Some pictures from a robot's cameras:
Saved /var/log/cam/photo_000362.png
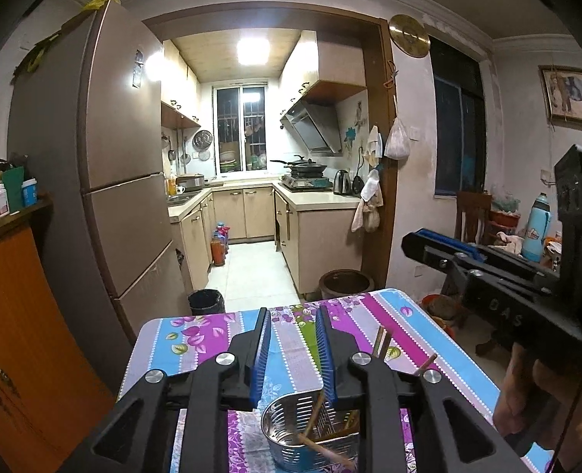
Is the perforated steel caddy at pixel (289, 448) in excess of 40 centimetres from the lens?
No.
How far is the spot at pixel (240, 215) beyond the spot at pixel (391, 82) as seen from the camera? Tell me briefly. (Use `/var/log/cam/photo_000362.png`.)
Around 186 centimetres, I think.
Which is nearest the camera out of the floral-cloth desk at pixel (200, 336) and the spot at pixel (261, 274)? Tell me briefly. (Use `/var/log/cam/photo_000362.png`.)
The floral-cloth desk at pixel (200, 336), by the look of it.
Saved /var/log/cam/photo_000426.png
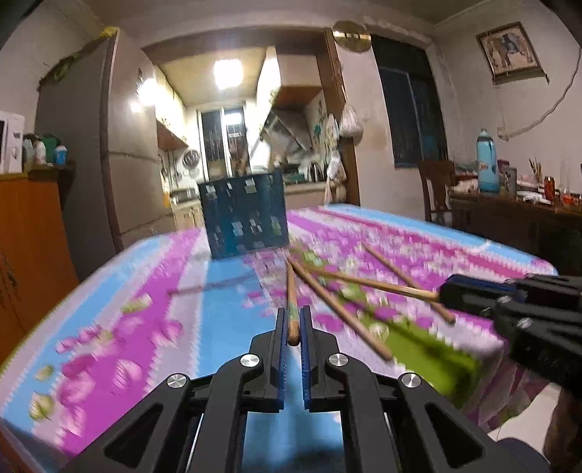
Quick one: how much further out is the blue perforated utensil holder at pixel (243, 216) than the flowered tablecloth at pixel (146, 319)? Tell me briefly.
The blue perforated utensil holder at pixel (243, 216) is 17 centimetres farther back.
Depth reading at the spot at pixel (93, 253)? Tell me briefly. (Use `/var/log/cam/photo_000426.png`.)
It's roughly 77 centimetres from the lens.
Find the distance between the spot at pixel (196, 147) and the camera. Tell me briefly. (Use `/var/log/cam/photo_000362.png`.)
About 298 centimetres from the camera.
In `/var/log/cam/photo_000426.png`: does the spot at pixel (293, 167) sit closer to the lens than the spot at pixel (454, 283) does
No.
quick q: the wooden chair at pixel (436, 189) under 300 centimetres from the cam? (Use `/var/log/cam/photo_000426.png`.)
Yes.
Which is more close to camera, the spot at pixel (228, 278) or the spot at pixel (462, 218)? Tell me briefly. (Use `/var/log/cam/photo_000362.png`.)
The closer one is the spot at pixel (462, 218).
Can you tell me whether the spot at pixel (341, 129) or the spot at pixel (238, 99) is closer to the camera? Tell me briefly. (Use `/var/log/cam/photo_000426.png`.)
The spot at pixel (341, 129), I think.
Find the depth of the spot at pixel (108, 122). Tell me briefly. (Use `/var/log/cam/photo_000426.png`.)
Roughly 69 centimetres from the viewpoint.
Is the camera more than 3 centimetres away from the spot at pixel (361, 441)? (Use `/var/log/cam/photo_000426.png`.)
Yes.
